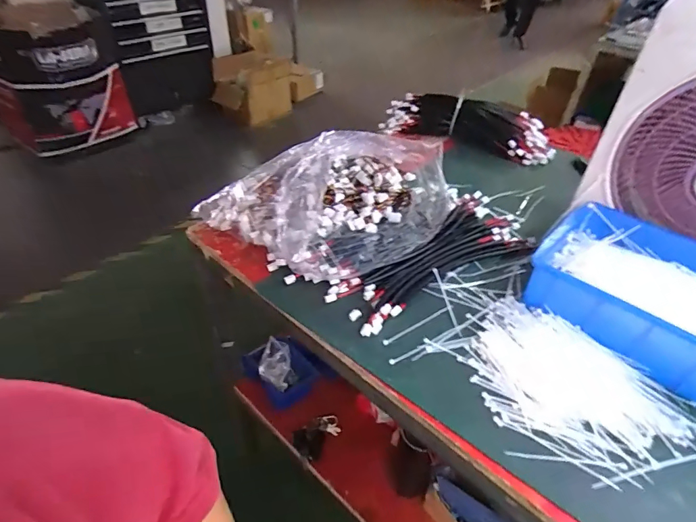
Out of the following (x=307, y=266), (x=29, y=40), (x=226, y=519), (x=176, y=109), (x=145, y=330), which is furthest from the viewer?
(x=176, y=109)

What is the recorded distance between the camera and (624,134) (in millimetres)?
609

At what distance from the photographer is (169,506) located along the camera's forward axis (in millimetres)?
357

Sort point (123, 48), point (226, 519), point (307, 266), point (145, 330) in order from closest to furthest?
point (226, 519), point (307, 266), point (145, 330), point (123, 48)

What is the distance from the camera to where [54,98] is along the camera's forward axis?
78.77 inches

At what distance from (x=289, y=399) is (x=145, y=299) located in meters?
0.875

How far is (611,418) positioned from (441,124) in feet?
2.351

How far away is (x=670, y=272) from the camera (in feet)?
1.928

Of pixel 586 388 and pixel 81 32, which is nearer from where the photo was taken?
pixel 586 388

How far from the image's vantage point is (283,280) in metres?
0.607

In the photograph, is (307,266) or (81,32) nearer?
(307,266)

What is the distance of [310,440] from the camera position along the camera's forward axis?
0.846 meters

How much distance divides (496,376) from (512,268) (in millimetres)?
208

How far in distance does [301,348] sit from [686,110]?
742mm

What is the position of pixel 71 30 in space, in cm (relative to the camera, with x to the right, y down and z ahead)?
(-120.4, -100.1, 188.2)

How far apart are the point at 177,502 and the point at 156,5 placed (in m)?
2.523

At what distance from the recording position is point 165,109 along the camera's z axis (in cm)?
251.0

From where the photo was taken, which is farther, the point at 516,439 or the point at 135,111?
the point at 135,111

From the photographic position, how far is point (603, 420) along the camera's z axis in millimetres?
459

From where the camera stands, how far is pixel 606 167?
0.639m

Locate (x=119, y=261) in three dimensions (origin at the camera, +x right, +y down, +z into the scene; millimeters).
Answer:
(-885, 1, 1674)

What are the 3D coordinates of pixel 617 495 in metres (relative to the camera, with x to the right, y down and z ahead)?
(0.259, 0.224, 0.415)

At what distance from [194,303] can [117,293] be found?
12.77 inches
